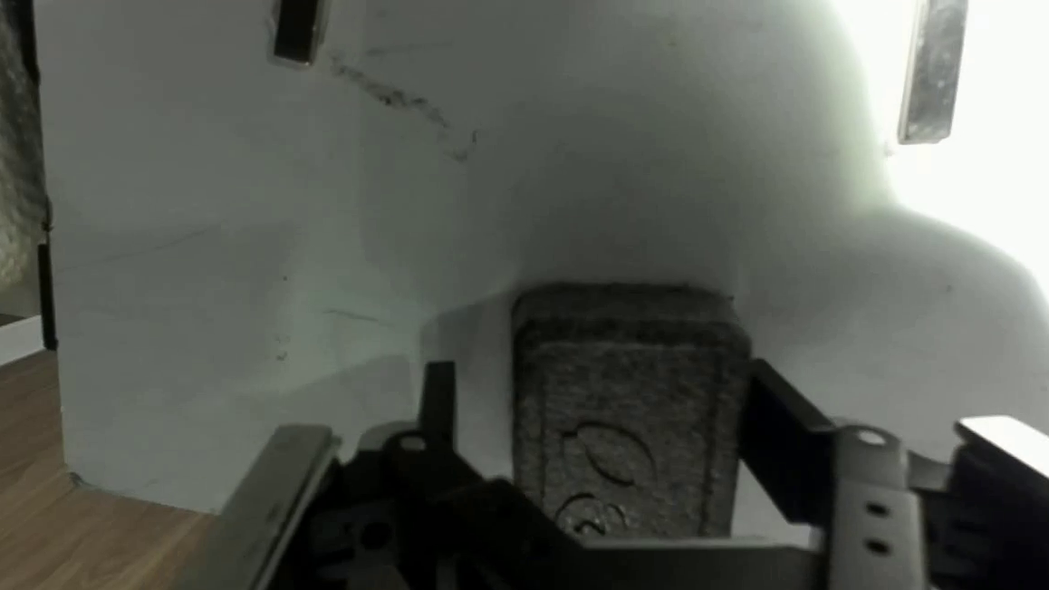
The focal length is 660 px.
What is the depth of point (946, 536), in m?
0.116
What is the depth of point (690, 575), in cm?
9.0
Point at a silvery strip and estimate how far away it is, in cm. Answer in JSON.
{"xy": [934, 76], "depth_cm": 14.1}
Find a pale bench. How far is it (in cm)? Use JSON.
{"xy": [218, 180], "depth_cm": 17.1}
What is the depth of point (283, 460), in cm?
11.0
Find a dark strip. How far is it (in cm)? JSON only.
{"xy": [298, 33], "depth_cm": 15.8}
